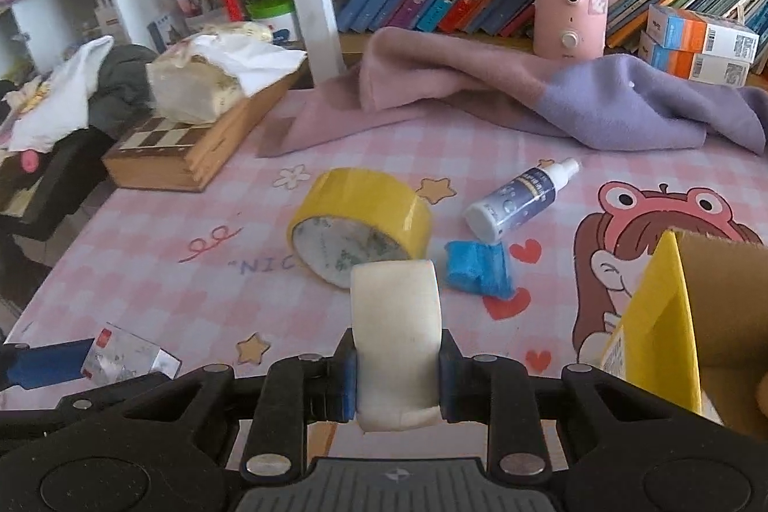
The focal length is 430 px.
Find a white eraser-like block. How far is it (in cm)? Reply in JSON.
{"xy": [394, 296], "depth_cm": 12.6}
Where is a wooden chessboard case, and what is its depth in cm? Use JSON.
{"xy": [163, 155], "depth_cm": 39.4}
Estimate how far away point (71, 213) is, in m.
0.509
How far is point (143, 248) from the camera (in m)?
0.371
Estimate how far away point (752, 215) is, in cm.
30.9
